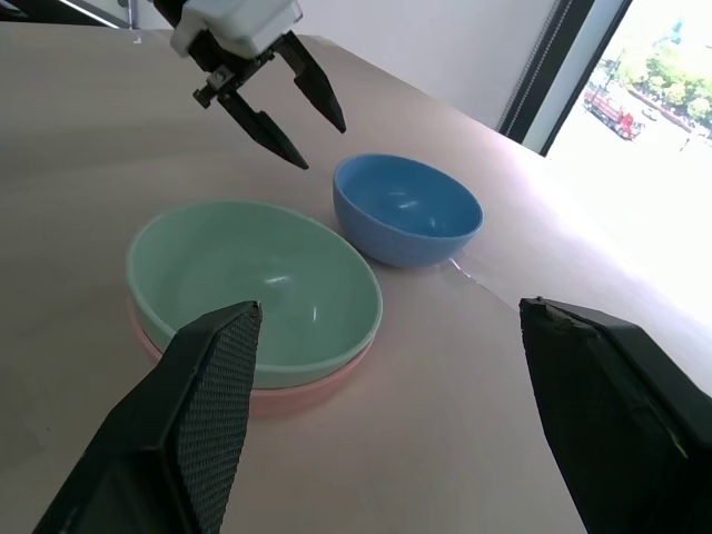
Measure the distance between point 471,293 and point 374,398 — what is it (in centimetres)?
14.9

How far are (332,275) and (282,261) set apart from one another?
0.116ft

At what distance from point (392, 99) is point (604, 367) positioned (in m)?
0.75

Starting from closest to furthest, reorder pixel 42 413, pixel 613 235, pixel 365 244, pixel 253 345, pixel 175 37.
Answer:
pixel 253 345 → pixel 42 413 → pixel 175 37 → pixel 365 244 → pixel 613 235

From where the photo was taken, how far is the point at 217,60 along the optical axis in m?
0.28

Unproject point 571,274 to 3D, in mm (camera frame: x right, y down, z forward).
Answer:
(215, 5, 431)

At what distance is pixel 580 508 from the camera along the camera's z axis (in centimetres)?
7.4

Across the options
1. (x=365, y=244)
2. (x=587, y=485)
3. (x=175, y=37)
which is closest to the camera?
(x=587, y=485)

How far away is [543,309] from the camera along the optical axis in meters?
0.09

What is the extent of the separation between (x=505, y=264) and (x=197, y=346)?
38.5cm

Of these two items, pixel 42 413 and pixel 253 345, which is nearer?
pixel 253 345

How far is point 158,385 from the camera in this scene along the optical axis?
2.59 inches

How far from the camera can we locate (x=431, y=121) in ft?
2.31

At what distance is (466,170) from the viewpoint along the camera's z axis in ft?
1.86

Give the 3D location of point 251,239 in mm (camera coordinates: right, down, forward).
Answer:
(-66, -19, 290)

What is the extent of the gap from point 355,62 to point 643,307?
0.69 meters

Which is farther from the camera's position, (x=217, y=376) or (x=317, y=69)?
(x=317, y=69)

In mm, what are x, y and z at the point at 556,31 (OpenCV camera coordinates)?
(509, -592, 1085)

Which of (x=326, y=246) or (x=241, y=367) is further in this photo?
(x=326, y=246)

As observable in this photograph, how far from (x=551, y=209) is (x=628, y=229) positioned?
0.344 ft

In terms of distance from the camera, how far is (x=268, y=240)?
294 millimetres

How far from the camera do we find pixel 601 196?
61.3cm

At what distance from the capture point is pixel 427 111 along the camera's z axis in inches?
29.81
